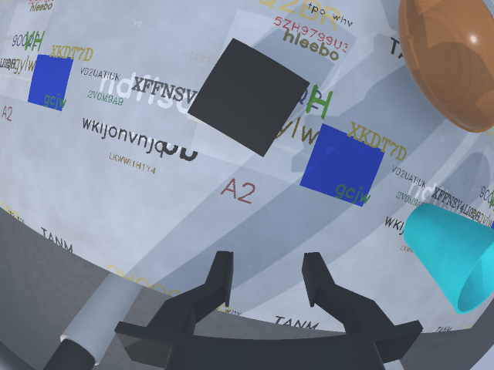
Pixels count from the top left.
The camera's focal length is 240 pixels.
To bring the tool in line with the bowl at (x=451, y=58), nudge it right.
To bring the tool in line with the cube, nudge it left.
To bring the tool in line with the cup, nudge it right.
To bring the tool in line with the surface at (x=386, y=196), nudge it right.
